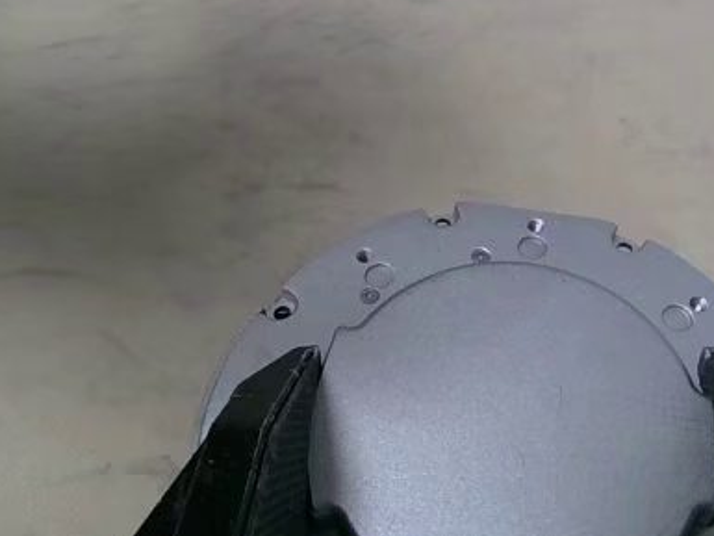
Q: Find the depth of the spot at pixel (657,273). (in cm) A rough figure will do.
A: 11
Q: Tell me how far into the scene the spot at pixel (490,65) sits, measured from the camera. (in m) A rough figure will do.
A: 0.18
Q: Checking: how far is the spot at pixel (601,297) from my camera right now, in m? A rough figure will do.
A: 0.11
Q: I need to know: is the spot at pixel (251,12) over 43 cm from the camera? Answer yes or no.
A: No.
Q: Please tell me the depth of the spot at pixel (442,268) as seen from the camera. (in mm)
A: 113
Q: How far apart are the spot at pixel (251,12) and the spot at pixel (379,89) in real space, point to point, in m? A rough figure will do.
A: 0.05
